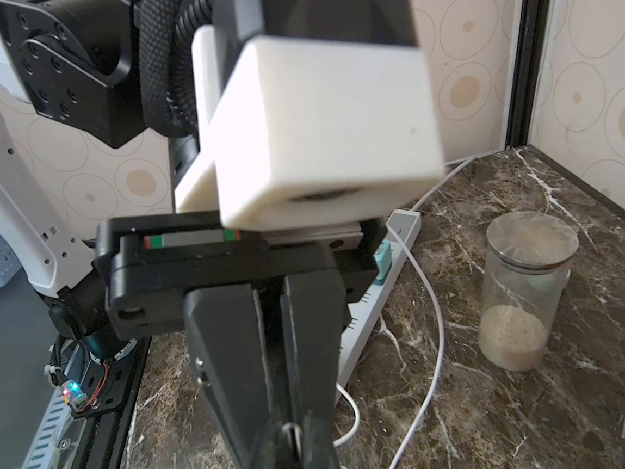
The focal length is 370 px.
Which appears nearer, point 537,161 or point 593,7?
point 593,7

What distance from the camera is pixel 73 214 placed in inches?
29.24

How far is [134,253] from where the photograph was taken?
0.357 feet

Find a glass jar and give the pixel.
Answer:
(525,292)

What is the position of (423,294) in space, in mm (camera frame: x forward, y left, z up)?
(509, -149, -75)

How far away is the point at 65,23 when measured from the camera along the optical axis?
160 millimetres

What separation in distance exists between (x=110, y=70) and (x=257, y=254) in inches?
4.93

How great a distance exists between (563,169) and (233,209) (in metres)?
0.77

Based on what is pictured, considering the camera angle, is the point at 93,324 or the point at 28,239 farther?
the point at 93,324

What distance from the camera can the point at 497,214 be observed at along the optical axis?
0.60m

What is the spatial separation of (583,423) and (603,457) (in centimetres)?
2.9

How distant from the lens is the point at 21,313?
0.64 meters

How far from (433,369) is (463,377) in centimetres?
3.2

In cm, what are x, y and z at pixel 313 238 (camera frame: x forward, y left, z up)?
(13.2, 0.0, -0.1)

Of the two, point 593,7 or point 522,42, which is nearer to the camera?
point 593,7

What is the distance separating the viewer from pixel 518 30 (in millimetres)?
672

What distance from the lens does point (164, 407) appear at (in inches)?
17.79

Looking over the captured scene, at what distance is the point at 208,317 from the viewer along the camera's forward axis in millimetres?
105
